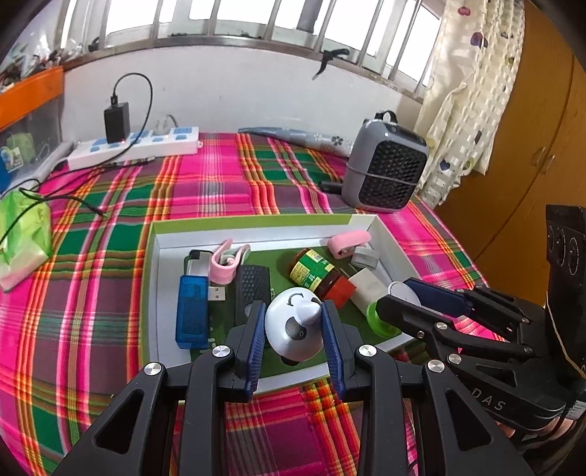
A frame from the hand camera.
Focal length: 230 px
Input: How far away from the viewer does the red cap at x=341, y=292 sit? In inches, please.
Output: 7.0 inches
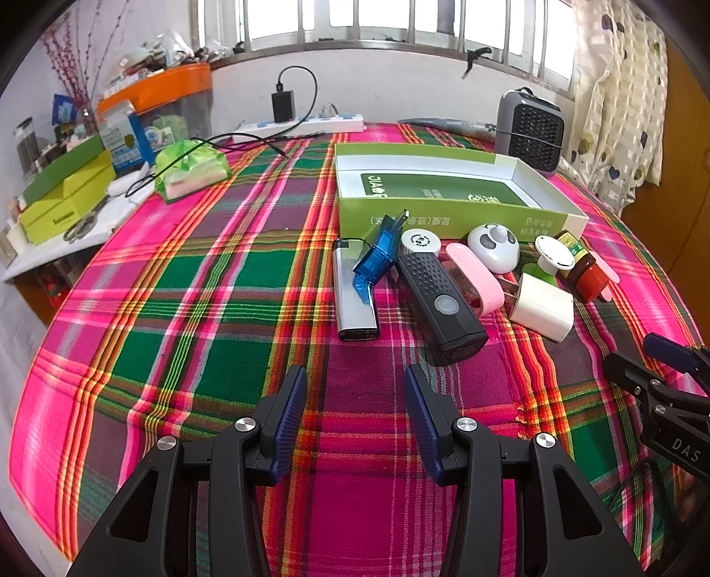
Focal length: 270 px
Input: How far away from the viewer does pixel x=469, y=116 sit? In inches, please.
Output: 22.8 inches
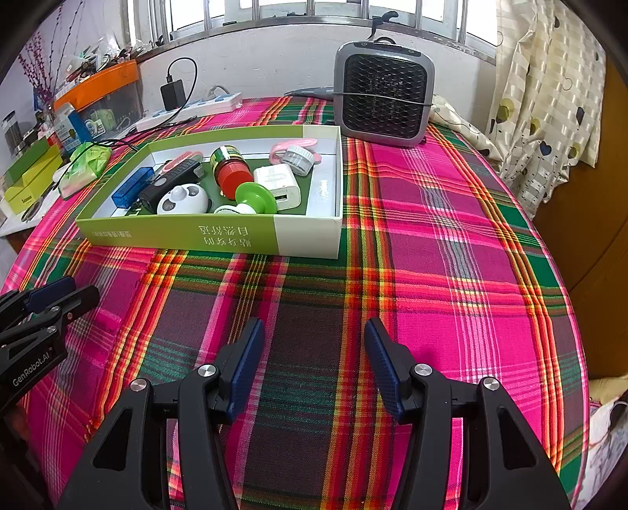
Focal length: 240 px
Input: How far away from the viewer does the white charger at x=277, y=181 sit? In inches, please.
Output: 6.8 inches
